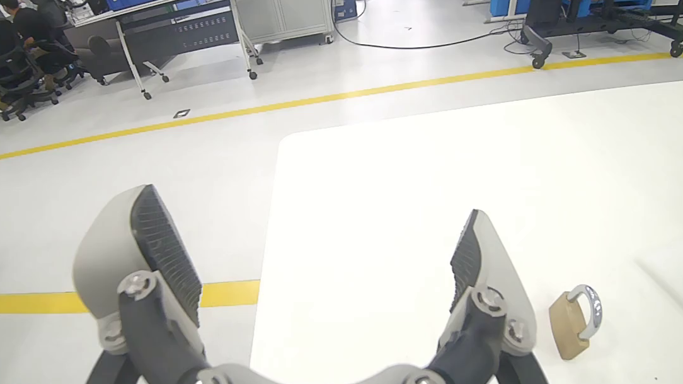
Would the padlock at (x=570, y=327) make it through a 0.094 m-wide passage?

yes

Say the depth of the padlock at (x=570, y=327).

The padlock at (x=570, y=327) appears at a camera distance of 23.6 cm.

